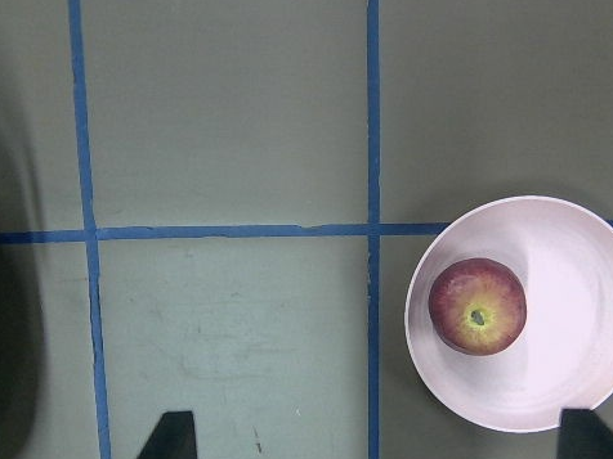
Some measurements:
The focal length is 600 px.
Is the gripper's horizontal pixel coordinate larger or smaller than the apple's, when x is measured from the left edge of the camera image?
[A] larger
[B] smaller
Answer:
B
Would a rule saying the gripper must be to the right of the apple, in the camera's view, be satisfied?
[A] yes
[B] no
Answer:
B
